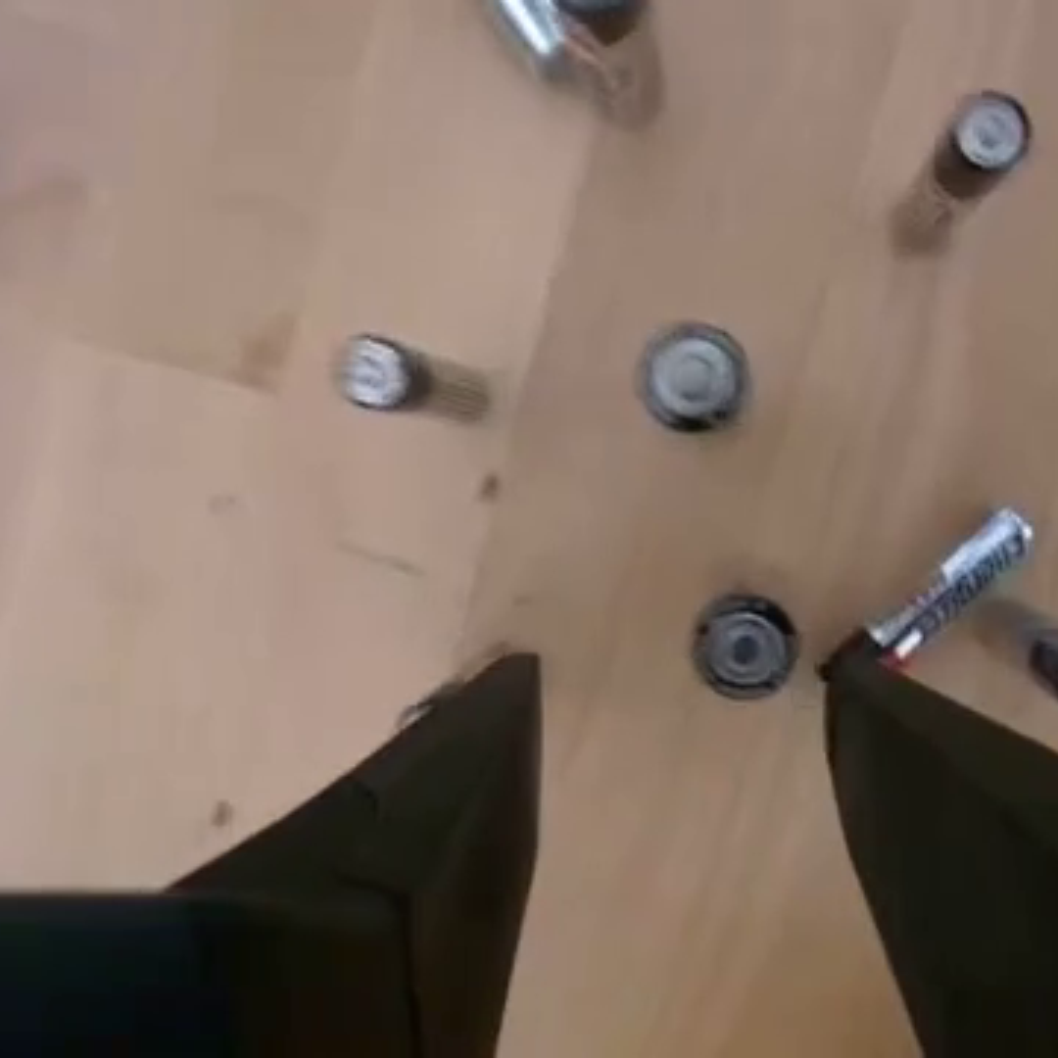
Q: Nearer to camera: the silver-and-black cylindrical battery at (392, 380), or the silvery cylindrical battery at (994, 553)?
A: the silver-and-black cylindrical battery
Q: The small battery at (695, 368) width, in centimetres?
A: 1.4 cm
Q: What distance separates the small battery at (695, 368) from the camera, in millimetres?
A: 120 mm
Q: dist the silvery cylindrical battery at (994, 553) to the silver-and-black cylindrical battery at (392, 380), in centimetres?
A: 9.9 cm
